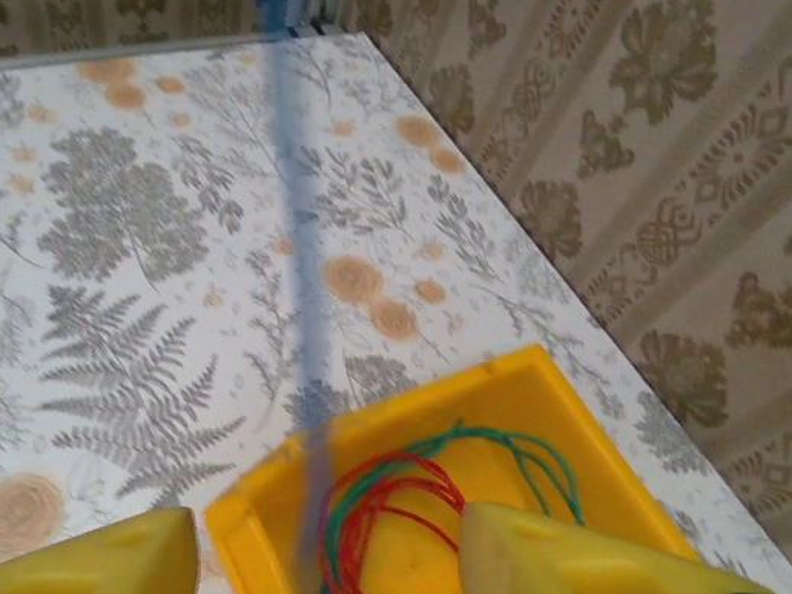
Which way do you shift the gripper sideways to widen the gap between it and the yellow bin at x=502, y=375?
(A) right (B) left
(B) left
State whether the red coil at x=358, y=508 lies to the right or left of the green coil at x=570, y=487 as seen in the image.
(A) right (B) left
(B) left
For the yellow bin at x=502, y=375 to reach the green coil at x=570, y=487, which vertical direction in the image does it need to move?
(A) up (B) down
(B) down
